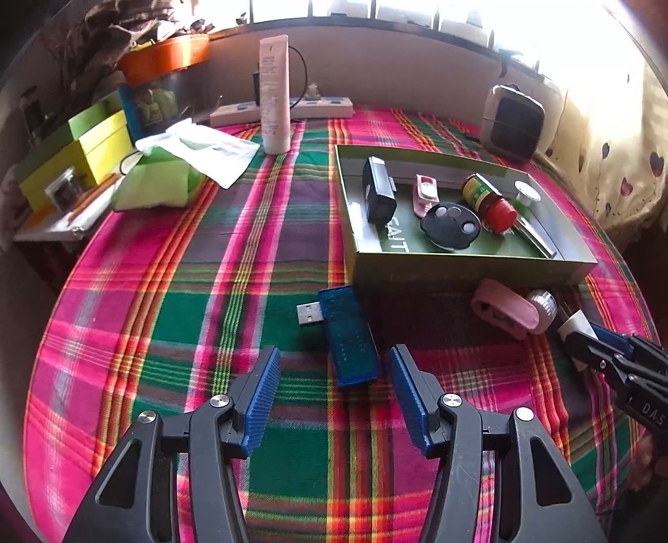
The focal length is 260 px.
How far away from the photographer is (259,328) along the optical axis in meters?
0.14

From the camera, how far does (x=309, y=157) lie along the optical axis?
26.2 centimetres

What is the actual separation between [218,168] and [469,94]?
0.58m

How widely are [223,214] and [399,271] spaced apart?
15.5 cm

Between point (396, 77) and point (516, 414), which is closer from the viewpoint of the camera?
point (516, 414)

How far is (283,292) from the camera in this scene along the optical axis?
15.6cm

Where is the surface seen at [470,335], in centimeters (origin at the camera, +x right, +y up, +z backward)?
(8.5, -3.1, -14.1)

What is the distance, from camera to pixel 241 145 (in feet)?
0.88

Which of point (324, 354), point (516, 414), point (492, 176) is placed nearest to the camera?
point (516, 414)

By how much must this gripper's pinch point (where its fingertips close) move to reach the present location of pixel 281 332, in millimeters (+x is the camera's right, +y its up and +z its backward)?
(-28, 8, -9)

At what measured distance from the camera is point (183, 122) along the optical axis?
226mm

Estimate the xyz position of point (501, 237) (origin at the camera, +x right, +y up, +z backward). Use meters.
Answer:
(0.156, 0.043, -0.198)

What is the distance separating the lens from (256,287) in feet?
0.52

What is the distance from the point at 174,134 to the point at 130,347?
0.23 metres

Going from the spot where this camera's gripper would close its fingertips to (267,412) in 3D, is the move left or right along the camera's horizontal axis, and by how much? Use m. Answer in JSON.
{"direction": "left", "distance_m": 0.025}

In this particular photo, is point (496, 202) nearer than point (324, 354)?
No

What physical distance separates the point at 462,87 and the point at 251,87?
495 millimetres

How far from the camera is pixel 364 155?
221 mm

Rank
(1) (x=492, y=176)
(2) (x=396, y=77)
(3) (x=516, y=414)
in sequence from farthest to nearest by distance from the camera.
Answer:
(2) (x=396, y=77) > (1) (x=492, y=176) > (3) (x=516, y=414)

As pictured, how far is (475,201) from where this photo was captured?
0.665 feet

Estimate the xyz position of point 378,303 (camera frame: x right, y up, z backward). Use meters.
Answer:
(0.028, -0.011, -0.153)

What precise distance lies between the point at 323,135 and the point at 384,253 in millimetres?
265

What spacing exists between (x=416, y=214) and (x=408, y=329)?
109mm

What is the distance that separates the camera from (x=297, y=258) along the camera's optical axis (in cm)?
17.2

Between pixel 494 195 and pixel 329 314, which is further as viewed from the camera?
pixel 494 195

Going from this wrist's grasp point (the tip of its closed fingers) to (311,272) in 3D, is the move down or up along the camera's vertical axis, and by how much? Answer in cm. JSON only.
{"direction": "up", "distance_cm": 4.2}

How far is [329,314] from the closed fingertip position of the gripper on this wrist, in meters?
0.02
